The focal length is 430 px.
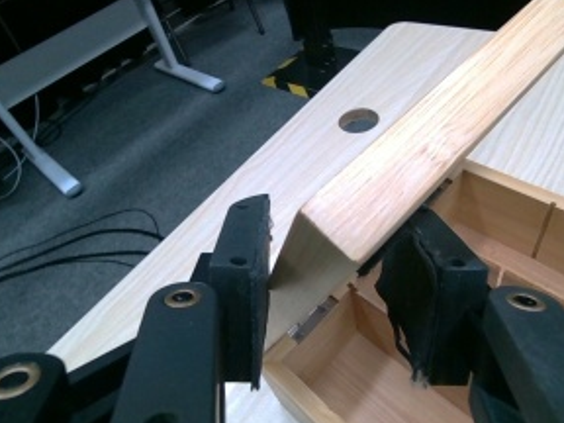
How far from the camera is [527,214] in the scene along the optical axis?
31.3cm

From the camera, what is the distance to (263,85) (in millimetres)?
1875

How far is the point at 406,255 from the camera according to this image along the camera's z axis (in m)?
0.090

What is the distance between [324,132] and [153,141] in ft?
4.464

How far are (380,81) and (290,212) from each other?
0.254 meters

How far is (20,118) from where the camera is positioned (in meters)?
1.854

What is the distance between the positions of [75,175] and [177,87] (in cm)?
63.4

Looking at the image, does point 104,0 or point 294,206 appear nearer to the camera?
point 294,206

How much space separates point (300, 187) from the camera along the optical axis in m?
0.472

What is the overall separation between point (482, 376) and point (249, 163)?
0.461m

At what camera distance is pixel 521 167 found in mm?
420

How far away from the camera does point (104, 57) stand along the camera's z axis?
86.29 inches

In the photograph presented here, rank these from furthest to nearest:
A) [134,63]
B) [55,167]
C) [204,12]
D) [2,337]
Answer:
[204,12]
[134,63]
[55,167]
[2,337]

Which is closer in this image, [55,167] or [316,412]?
[316,412]

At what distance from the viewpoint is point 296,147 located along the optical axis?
0.519 m

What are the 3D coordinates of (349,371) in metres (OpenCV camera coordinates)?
(0.051, 0.121, 0.320)

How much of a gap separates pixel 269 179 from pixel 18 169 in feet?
5.585

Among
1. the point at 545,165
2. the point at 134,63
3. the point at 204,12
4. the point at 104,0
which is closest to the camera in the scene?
the point at 545,165

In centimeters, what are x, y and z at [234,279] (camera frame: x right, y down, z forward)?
(-0.9, 1.2, 7.6)

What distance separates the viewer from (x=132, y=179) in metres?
1.609

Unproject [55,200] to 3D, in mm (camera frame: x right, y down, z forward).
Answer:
(-851, -41, 1615)

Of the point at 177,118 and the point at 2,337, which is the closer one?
the point at 2,337

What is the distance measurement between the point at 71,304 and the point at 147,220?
0.346 m
